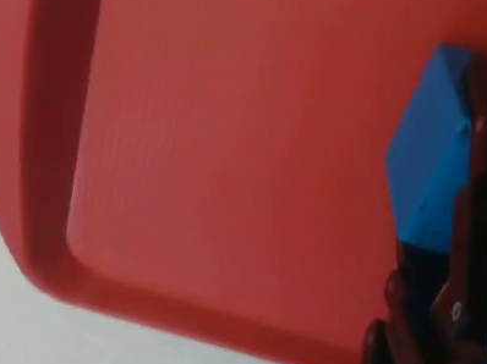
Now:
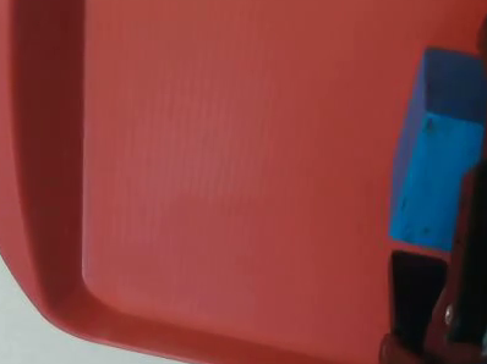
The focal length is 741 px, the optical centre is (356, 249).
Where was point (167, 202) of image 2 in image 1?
[162, 164]
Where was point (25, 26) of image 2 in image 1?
out of view
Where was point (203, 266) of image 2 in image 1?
[192, 233]
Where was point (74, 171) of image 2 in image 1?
[71, 125]
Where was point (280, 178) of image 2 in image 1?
[279, 146]
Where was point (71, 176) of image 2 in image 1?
[68, 130]
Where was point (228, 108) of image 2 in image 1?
[235, 70]
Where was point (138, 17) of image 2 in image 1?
out of view
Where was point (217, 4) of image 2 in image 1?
out of view
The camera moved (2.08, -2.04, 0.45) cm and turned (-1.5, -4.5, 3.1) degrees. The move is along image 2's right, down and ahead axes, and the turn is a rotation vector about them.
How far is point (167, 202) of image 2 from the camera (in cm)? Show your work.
Match in image 1: (162, 164)
Lens distortion: small
Corrected for the turn = (162, 164) rotated by (1.5, 4.5, -3.1) degrees = (218, 155)
Disparity in x = 218 - 167 = 51 px
Pixels from centre = 218 - 356 = -138 px
Depth = (focal length * move right - pixels from centre * move ahead) / disparity = (741 * 2.08 - (-138) * 0.45) / 51 = (1541.28 - (-62.1)) / 51 = 1603.38 / 51 = 31.4 cm
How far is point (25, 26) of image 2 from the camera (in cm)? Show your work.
Match in image 1: out of view, so can't triangulate
Depth by eye: about 24.3 cm
